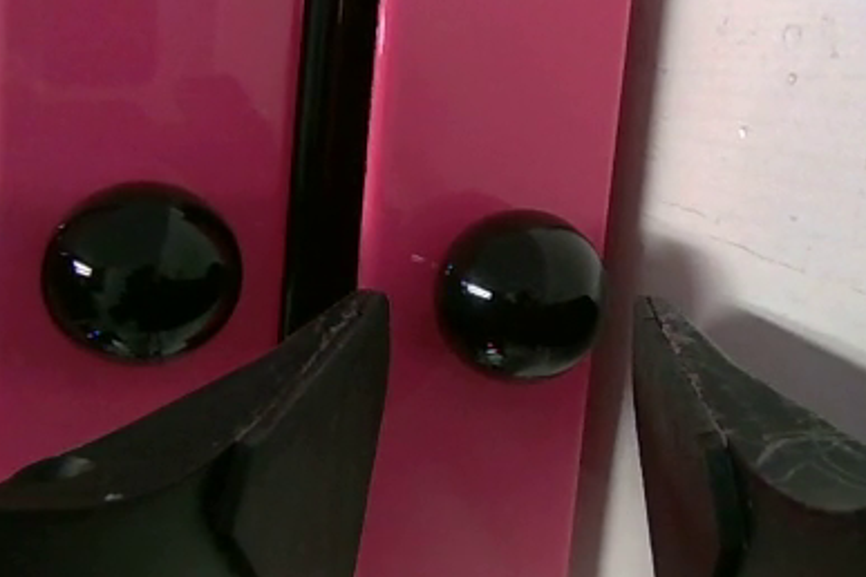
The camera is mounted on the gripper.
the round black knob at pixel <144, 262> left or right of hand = left
